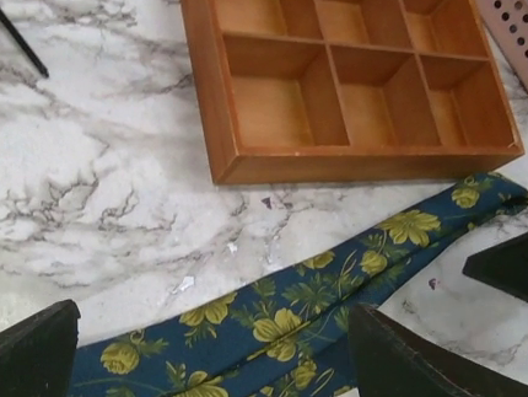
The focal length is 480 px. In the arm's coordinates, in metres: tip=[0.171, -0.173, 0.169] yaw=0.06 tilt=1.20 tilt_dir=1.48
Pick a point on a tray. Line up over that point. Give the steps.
Tray: at (345, 68)
Going straight down, the gripper lands at: (135, 354)
Offset right in the image ≈ 0.153 m
Offset up in the image ≈ 0.227 m
Image right, in the arm's axes = (cos(yaw), sin(yaw)) = (cos(0.06), sin(0.06)) = (0.998, 0.060)
Image up, in the arm's axes = (-sin(yaw), cos(yaw)) = (-0.060, 0.998)
Move = offset right × image right + offset up × image up = 0.153 × (0.998, 0.060) + 0.227 × (-0.060, 0.998) = (0.139, 0.236) m
New position = tip + move = (0.171, -0.173) + (0.139, 0.236) = (0.310, 0.063) m
Distance to move = √(0.139² + 0.236²) = 0.274 m
Lined up to begin with (within 0.02 m)? 0.274 ≥ 0.02, so no
